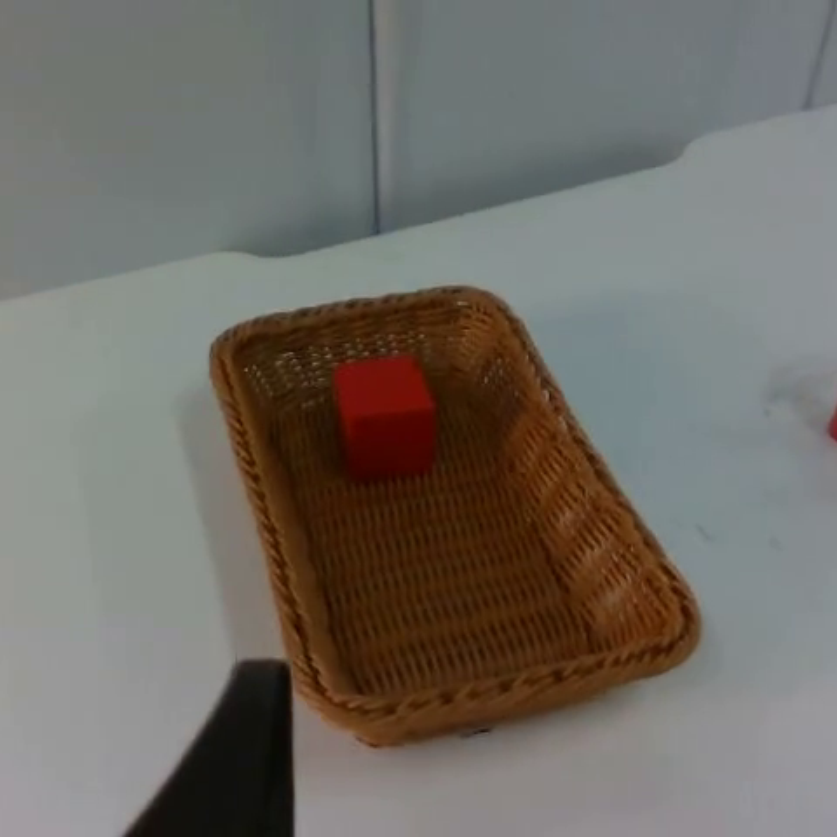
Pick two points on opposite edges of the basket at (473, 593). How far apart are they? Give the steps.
Actual span: about 18.5 cm
Edges: (266, 551), (601, 461)
Apparent span = sqrt((601 - 266)^2 + (551 - 461)^2) = 347 px
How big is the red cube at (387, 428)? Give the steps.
Actual span: about 6.7 cm
Edges: (380, 360), (393, 474)
Apparent span = sqrt((393 - 380)^2 + (474 - 360)^2) = 115 px
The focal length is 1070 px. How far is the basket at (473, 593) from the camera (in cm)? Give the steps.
Depth = focal length * actual span / apparent span = 1070 * 18.5 / 347 = 57.0 cm
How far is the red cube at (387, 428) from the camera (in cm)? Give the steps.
Depth = focal length * actual span / apparent span = 1070 * 6.7 / 115 = 62.3 cm
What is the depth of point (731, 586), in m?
0.58
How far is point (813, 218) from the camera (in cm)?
82.3
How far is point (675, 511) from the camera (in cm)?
61.8
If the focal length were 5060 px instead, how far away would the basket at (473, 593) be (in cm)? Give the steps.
Depth = focal length * actual span / apparent span = 5060 * 18.5 / 347 = 269.8 cm
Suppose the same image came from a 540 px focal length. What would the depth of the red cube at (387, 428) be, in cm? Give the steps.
Depth = focal length * actual span / apparent span = 540 * 6.7 / 115 = 31.5 cm
